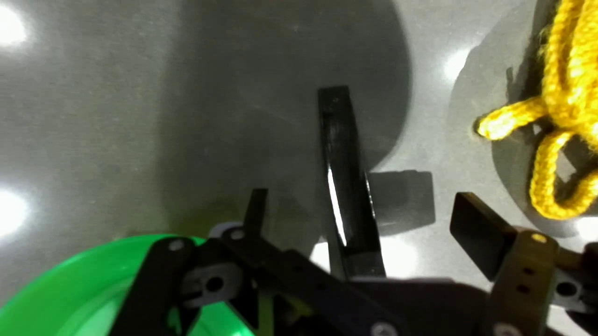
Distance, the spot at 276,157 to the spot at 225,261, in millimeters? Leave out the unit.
77

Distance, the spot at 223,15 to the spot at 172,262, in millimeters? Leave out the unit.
124

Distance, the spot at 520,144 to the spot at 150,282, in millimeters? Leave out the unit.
202

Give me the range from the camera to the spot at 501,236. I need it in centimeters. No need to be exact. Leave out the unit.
13

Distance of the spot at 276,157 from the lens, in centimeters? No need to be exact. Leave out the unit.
18

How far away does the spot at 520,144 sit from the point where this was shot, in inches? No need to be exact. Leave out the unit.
8

